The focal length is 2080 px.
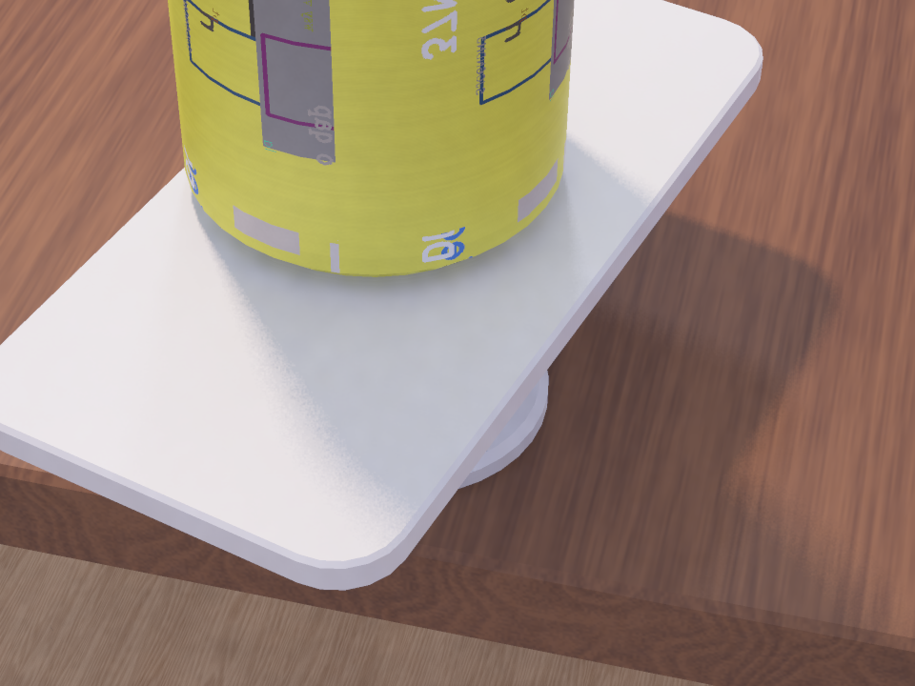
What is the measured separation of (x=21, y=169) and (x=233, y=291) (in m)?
0.15

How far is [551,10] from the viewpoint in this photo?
402 millimetres

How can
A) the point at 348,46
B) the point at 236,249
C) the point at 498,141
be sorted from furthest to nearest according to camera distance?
the point at 236,249, the point at 498,141, the point at 348,46

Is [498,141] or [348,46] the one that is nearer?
[348,46]

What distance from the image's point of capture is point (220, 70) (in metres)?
0.40

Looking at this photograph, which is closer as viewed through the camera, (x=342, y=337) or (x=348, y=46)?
(x=348, y=46)

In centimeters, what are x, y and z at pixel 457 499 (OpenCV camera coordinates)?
(0.0, 3.5, 46.8)

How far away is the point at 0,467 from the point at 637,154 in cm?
16.1

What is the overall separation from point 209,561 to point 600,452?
0.307 feet

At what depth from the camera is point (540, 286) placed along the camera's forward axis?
430 millimetres

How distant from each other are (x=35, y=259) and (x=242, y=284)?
0.377ft

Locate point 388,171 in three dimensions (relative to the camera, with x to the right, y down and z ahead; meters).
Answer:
(-0.013, -0.033, 0.404)

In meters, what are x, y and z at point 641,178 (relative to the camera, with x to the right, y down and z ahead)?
(0.040, -0.036, 0.456)

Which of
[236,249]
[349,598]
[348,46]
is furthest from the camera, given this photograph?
[349,598]

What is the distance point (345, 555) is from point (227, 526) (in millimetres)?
23

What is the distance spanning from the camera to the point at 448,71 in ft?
1.28

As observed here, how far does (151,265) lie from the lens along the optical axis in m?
0.43

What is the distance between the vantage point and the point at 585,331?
508 mm

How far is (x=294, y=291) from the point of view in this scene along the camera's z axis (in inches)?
16.84

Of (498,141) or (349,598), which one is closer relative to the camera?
(498,141)

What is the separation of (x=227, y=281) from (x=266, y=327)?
0.02 m

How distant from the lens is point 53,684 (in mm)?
1428

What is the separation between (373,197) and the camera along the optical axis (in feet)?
1.34
